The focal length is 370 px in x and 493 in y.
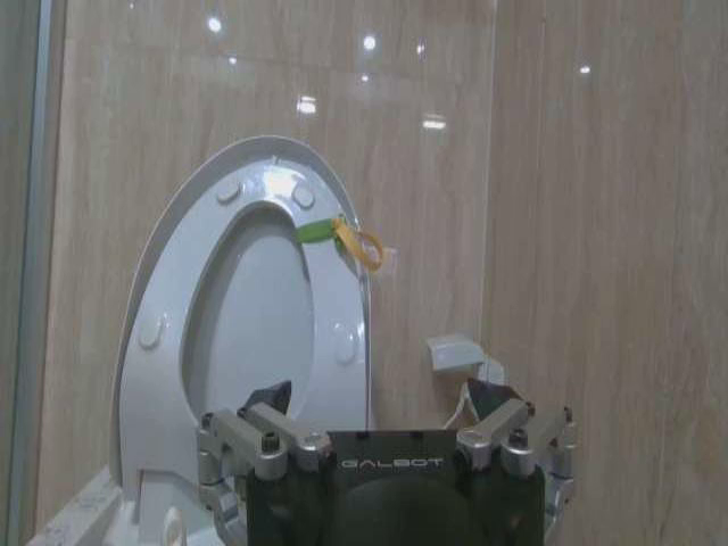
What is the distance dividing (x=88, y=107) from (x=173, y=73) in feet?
0.709

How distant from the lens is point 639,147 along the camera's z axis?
45.2 cm

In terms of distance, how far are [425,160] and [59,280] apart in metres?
0.906

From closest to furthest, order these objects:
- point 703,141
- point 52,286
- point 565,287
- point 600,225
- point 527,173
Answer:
point 703,141
point 600,225
point 565,287
point 527,173
point 52,286

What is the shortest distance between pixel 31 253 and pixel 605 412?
1182 mm

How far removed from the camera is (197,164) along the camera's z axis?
2.953 feet

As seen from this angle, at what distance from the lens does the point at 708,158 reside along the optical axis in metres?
0.359

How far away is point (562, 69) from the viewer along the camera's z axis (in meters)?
0.651

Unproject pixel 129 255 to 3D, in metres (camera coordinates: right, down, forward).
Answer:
(-0.571, -0.049, 0.878)

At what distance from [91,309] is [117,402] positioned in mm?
456

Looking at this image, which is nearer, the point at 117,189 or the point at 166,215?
the point at 166,215

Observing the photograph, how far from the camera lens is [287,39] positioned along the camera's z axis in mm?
920

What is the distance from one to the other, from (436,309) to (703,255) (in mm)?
559

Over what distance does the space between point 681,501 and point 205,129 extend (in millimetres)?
1001

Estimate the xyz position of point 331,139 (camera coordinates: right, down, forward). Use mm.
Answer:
(-88, -266, 912)

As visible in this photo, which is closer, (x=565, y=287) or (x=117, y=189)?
(x=565, y=287)

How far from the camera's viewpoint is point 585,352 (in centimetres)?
53.7

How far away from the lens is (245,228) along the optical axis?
0.640 meters

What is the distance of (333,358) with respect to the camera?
535 millimetres

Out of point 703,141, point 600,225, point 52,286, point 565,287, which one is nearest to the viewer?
point 703,141

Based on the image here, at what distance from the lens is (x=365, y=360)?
53.8 centimetres

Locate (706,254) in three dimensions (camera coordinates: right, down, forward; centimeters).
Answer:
(33.1, -2.1, 35.4)

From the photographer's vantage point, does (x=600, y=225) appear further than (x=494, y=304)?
No
